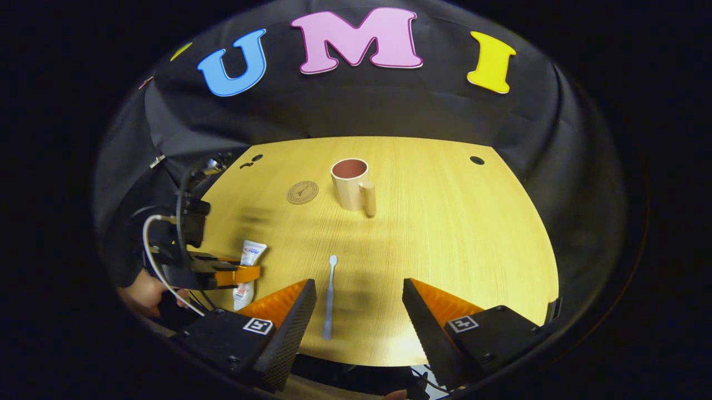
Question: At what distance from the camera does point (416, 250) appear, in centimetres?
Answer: 31 centimetres.

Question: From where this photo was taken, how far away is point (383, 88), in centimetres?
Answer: 44 centimetres.

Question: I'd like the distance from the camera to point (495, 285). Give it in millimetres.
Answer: 221 millimetres.

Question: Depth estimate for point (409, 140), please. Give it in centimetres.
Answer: 60 centimetres.

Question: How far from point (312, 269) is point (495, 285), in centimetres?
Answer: 34 centimetres.

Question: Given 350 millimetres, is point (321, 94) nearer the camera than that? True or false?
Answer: False.

